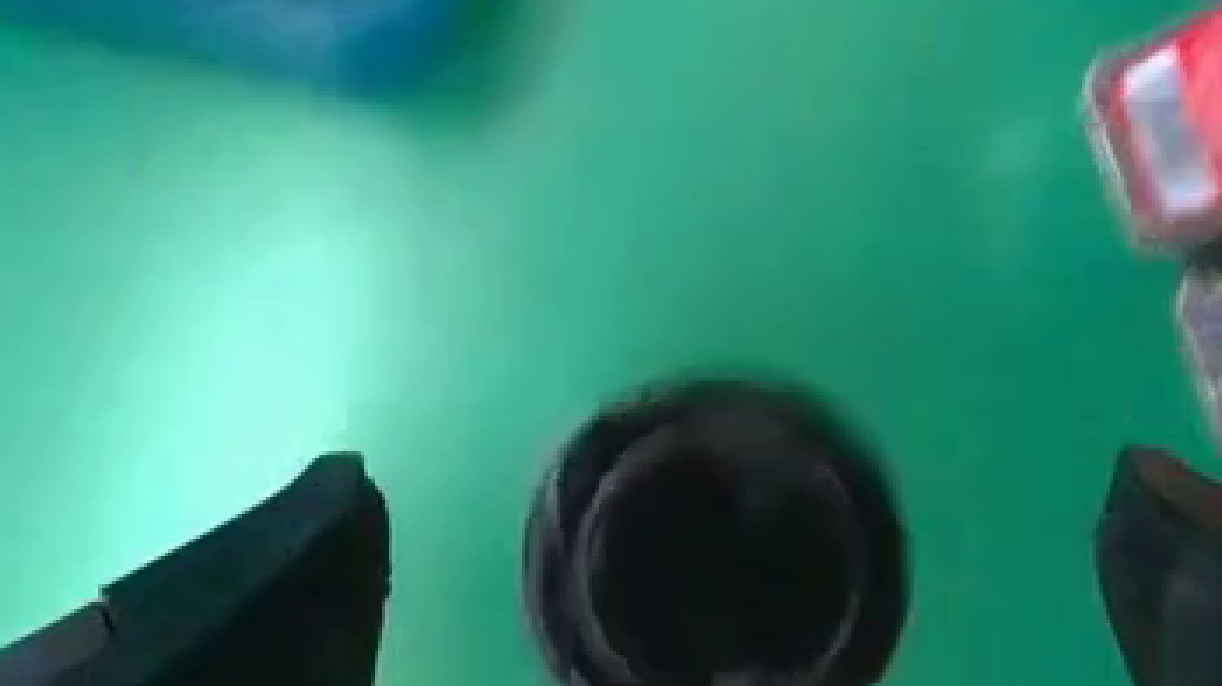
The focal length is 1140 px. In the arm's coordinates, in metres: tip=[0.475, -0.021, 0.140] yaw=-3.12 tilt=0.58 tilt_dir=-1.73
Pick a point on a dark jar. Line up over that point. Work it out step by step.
Dark jar: pixel (712, 565)
Going straight down, the gripper lands at: (717, 518)
Offset right in the image ~ -0.001 m
Offset up in the image ~ -0.005 m
Image right, in the arm's axes = (cos(yaw), sin(yaw)) = (cos(-3.12), sin(-3.12)) = (-1.000, -0.022)
Image up, in the arm's axes = (-sin(yaw), cos(yaw)) = (0.022, -1.000)
Move = offset right * image right + offset up * image up = -0.001 * (-1.000, -0.022) + (-0.005) * (0.022, -1.000) = (0.001, 0.005) m
Target = tip + move = (0.475, -0.021) + (0.001, 0.005) = (0.476, -0.016) m
Distance to move = sqrt(0.001**2 + 0.005**2) = 0.005 m
Lined up already (within 0.02 m)? 0.005 < 0.02, so yes
